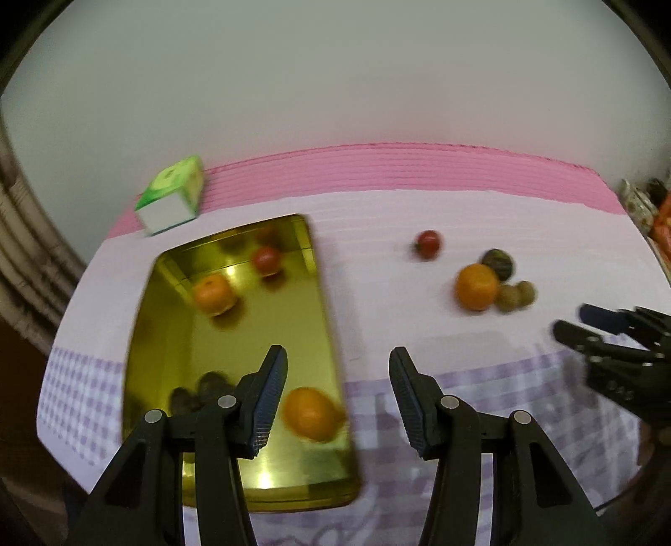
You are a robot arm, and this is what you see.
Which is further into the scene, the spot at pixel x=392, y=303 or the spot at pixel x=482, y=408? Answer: The spot at pixel x=392, y=303.
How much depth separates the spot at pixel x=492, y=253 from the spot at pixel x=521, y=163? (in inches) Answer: ~5.7 in.
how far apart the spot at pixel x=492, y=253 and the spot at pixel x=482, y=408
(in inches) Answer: ~5.6 in.
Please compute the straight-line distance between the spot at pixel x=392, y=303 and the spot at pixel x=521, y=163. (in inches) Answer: ~16.4 in.
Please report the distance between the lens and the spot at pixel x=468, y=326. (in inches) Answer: ~7.8 in.
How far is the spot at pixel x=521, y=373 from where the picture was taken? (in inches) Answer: ~6.5 in.
